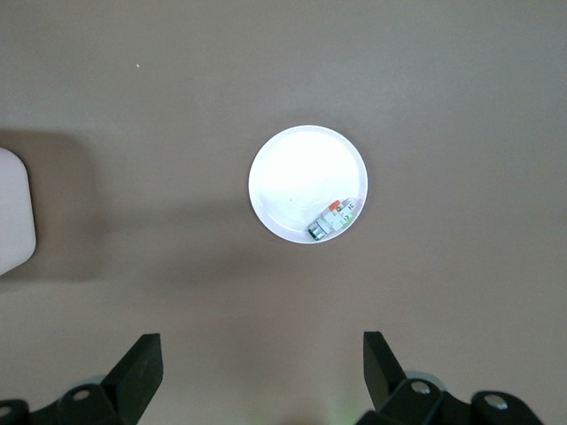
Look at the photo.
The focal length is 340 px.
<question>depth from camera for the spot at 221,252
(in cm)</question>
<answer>Close to 57.9 cm.</answer>
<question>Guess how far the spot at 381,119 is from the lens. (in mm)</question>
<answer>I'd say 531 mm.</answer>
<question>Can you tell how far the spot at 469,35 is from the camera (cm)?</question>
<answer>Depth: 50.4 cm.</answer>
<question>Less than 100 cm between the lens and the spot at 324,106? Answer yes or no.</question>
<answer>yes</answer>
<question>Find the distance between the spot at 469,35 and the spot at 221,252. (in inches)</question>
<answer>About 20.0 in, straight-line.</answer>
